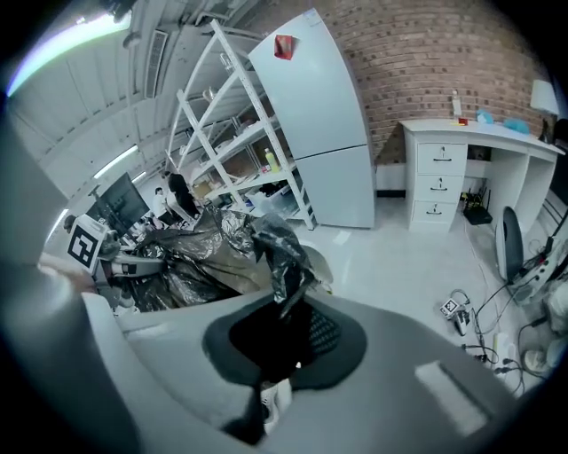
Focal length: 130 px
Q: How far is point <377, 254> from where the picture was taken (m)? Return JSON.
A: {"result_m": 0.830}
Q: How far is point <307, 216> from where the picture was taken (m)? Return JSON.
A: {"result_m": 1.259}
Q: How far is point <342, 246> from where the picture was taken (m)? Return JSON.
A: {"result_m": 1.030}
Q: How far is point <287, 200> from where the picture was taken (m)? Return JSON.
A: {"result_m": 1.291}
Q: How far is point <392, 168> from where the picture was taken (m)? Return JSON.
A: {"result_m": 1.042}
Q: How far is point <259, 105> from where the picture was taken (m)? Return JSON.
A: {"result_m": 0.722}
